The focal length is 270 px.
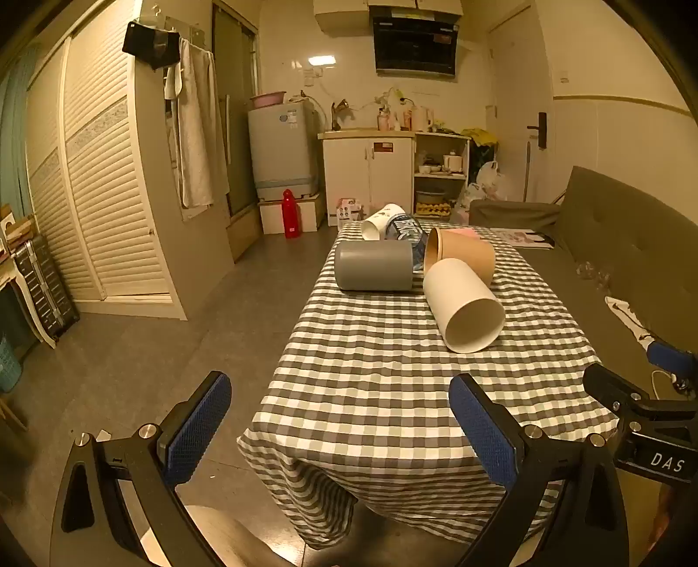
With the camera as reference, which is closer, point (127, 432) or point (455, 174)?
point (127, 432)

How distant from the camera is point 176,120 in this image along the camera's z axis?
0.91m

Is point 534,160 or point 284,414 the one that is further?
point 534,160

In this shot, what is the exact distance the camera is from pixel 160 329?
115.6 centimetres

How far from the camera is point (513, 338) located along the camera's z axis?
271mm

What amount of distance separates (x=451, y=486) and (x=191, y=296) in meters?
1.40

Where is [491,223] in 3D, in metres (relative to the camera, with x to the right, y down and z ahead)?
(0.780, -0.384, 1.173)

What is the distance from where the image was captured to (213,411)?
88 mm

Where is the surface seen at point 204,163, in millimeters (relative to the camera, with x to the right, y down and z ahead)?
(-695, -697, 1134)

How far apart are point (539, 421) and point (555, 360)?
0.313 feet

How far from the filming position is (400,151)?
1844 millimetres

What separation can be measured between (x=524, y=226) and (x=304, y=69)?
228.4cm

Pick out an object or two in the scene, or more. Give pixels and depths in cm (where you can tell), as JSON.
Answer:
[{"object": "louvred wardrobe", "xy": [100, 196]}, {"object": "grey cup", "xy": [375, 266], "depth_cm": 34.5}, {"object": "brown paper cup", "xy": [463, 255], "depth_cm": 32.2}, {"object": "checked table", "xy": [371, 393], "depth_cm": 23.1}, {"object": "printed dark cup", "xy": [406, 229], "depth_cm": 41.1}, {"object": "small white printed cup", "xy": [382, 220], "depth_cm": 49.4}]

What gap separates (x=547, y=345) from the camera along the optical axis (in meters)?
0.25

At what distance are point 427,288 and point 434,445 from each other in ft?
0.58

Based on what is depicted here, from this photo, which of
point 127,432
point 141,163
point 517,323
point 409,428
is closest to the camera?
point 409,428

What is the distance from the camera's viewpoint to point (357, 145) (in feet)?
6.09

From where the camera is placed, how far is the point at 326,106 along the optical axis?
200.5 cm
